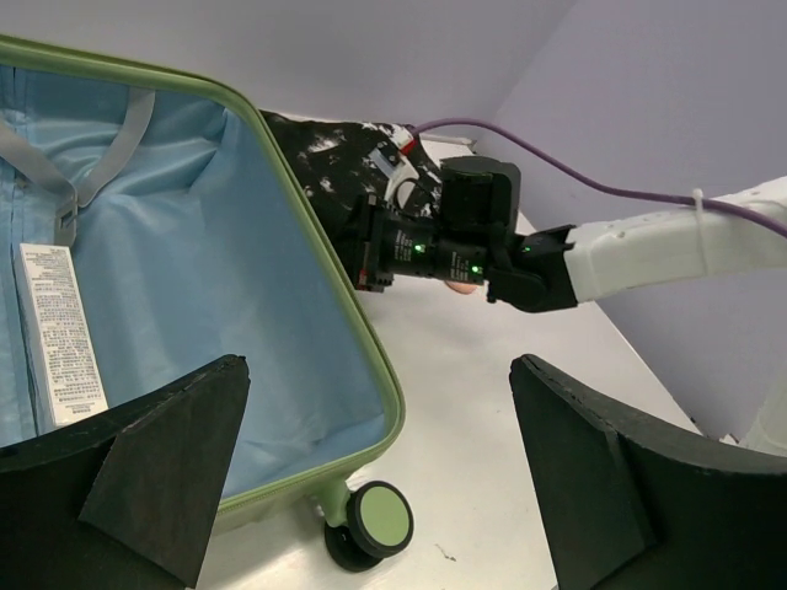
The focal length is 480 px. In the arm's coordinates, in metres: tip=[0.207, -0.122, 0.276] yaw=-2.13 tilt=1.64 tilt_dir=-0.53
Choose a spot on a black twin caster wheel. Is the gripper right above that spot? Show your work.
Black twin caster wheel: pixel (375, 534)
Going straight down, the gripper lands at: (206, 572)
Offset right in the image ≈ 0.107 m
Offset up in the image ≈ 0.028 m
Image right, in the arm's axes = (cos(yaw), sin(yaw)) = (cos(-2.13), sin(-2.13)) = (-0.531, -0.848)
Image up, in the arm's axes = (-sin(yaw), cos(yaw)) = (0.848, -0.531)
Move = offset right · image right + offset up · image up = 0.107 · (-0.531, -0.848) + 0.028 · (0.848, -0.531) = (-0.033, -0.106) m
Goal = tip + move = (0.207, -0.122) + (-0.033, -0.106) = (0.174, -0.228) m
Length of the move = √((-0.033)² + (-0.106)²) = 0.111 m
Lined up (within 0.02 m)? 0.111 ≥ 0.02, so no
